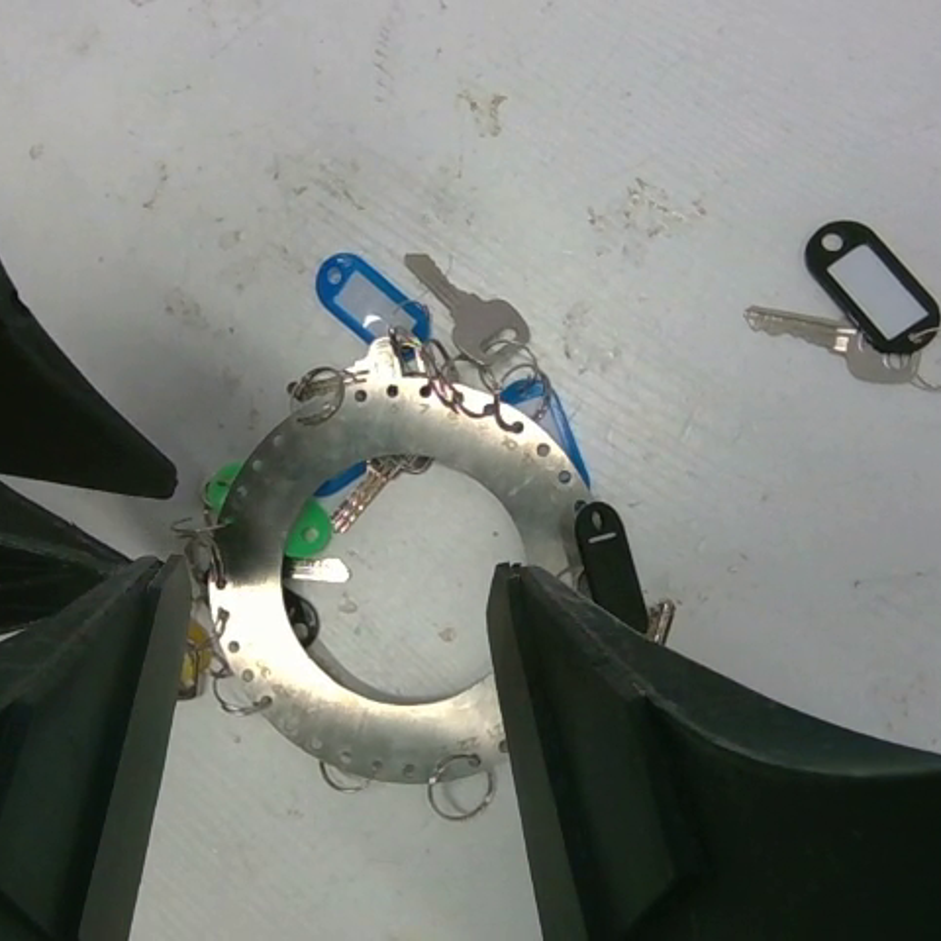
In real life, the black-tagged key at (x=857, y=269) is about 4.8 cm long.
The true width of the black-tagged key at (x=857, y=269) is 2.3 cm.
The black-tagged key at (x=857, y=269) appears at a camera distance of 26.8 cm.
